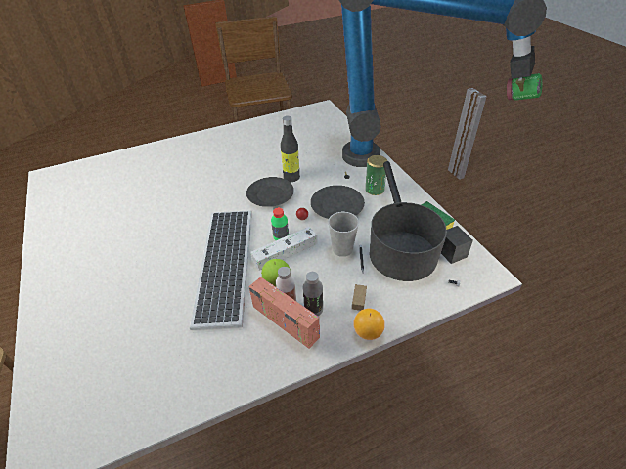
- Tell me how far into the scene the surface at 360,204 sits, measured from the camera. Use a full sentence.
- The depth of the surface at 360,204 is 4.4 ft.
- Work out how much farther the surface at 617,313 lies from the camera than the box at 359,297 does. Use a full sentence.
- Relative to the box at 359,297, the surface at 617,313 is further back by 3.3 ft.
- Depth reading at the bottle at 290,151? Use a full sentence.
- Looking through the camera, the bottle at 290,151 is about 4.5 ft away.
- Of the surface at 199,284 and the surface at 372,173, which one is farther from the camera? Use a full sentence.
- For the surface at 372,173 versus the surface at 199,284, the deeper object is the surface at 372,173.
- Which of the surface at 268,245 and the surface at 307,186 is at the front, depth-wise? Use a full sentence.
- Of the two, the surface at 268,245 and the surface at 307,186, the one nearest the camera is the surface at 268,245.
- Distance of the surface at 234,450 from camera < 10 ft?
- yes
